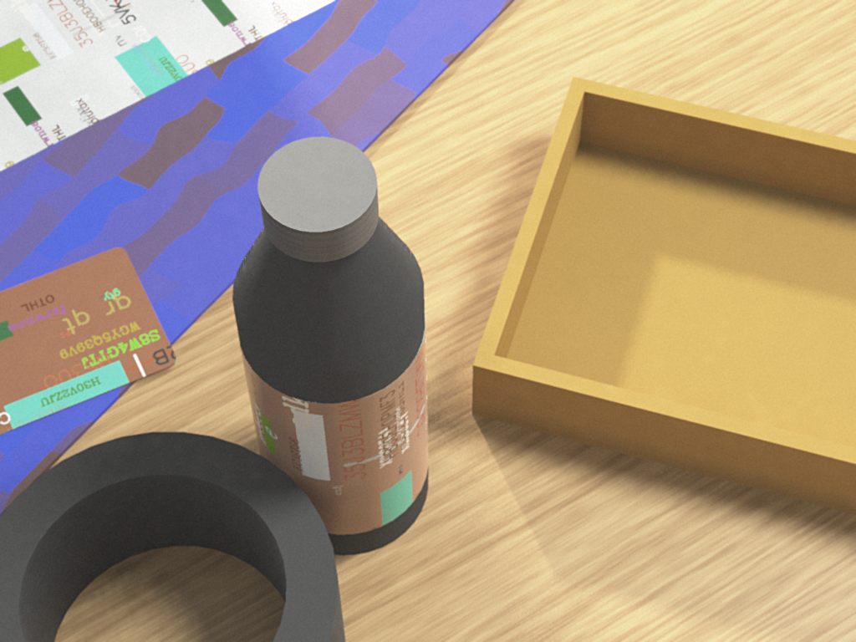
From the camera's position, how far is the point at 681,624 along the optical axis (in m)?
0.563

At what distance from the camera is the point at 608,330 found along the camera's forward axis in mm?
619

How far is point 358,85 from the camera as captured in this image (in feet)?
2.230

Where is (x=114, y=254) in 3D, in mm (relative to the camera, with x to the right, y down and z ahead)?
(-109, -23, 638)

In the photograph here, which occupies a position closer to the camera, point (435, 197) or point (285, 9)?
point (435, 197)

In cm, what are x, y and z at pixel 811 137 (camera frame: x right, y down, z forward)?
(13.2, -6.3, 62.7)

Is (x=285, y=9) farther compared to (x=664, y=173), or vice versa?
(x=285, y=9)

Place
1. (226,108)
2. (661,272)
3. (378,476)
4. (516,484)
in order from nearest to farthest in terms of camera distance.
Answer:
(378,476)
(516,484)
(661,272)
(226,108)

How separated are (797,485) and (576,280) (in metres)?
0.106

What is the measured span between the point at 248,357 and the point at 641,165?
0.692 feet

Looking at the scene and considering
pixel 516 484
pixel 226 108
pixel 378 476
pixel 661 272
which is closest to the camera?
pixel 378 476

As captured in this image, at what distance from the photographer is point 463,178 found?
0.658 meters

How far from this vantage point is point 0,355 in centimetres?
61.6

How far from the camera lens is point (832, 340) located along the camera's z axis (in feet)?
2.019

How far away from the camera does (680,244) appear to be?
638mm

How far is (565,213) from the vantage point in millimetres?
645

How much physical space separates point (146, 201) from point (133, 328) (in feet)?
0.179

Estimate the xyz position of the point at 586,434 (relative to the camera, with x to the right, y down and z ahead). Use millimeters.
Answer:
(51, 37, 593)

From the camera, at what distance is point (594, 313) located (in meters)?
0.622

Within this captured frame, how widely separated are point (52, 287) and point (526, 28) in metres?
0.206

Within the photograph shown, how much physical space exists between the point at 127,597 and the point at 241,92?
204 millimetres

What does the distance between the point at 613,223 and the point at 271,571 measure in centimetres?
17.9

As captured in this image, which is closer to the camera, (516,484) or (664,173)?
(516,484)
